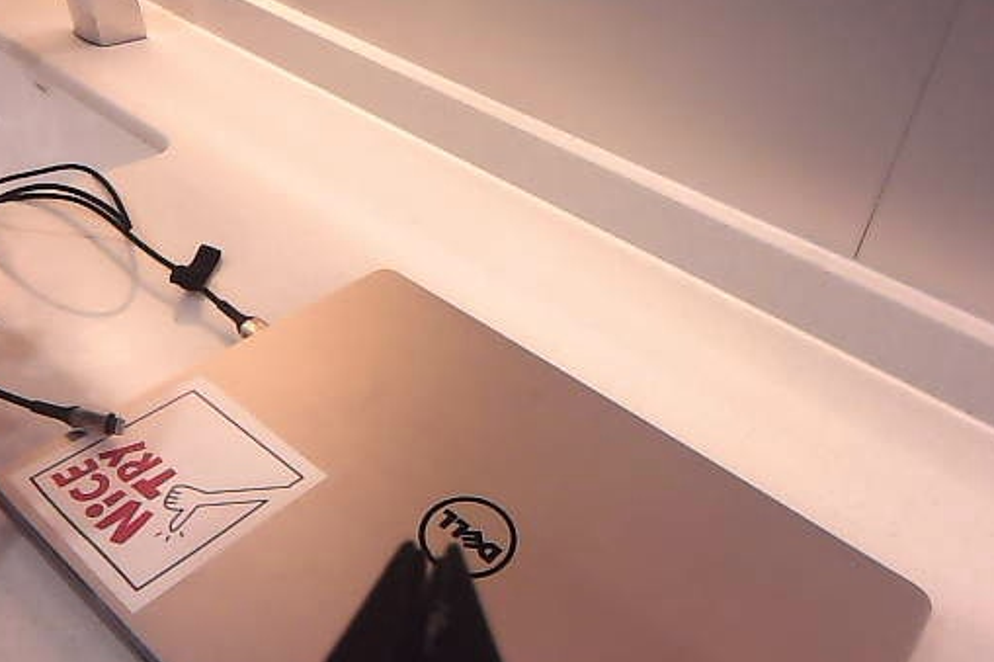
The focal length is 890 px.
The left/right displacement of the red-white sticker relative to the tool tip is 143 mm to the left.
To be level with the red-white sticker, the gripper must still advance 187 mm.
